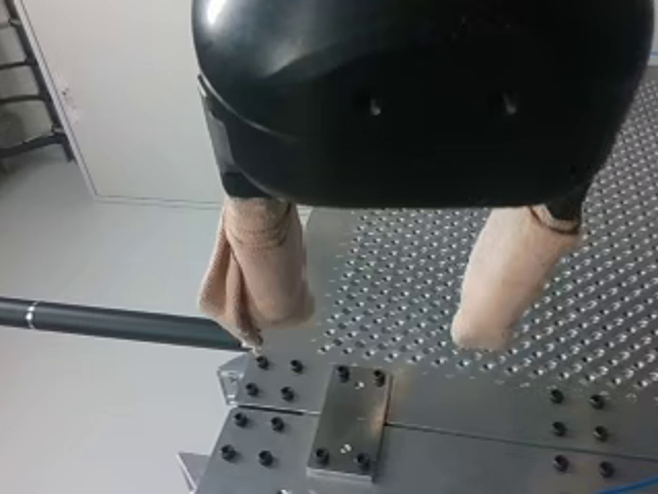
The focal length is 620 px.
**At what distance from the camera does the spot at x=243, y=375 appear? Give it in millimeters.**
531 millimeters

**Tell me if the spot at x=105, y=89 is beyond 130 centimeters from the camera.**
Yes

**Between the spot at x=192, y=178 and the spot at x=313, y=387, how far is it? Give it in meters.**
1.49 meters

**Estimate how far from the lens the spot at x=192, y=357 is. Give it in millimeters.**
1548 millimeters

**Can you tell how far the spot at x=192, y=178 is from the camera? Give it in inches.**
75 inches

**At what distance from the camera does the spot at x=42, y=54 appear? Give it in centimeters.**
175 centimeters

